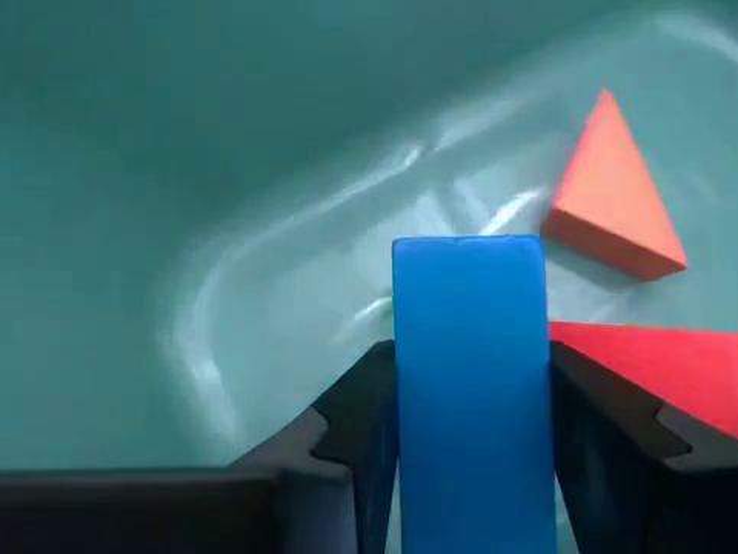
Of point (x=426, y=310) and point (x=388, y=137), the one in front from the camera's view is point (x=426, y=310).
Going straight from the blue block seen at (x=471, y=370) to point (x=640, y=57) covers 6.1 inches.
The distance between the camera and the blue block seen at (x=471, y=370) comes out to 3.7 inches.
The depth of point (x=434, y=523) is 3.6 inches.
The depth of point (x=589, y=240) is 6.2 inches.
The vector from point (x=434, y=511) to point (x=426, y=310) has a length of 1.5 inches.
